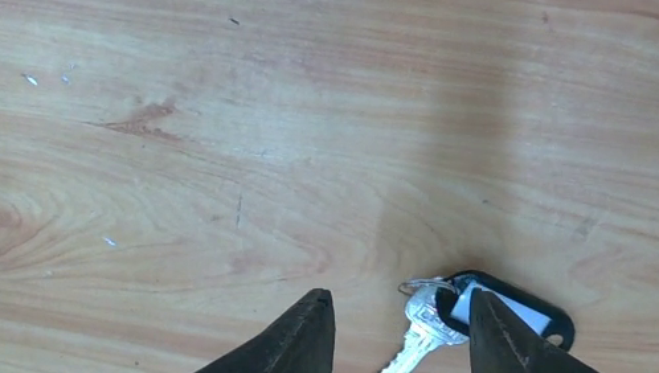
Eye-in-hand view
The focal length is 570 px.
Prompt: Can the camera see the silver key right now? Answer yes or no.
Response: yes

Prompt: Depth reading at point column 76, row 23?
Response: 18.0 cm

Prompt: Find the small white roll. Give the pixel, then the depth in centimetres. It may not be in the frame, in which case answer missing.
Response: missing

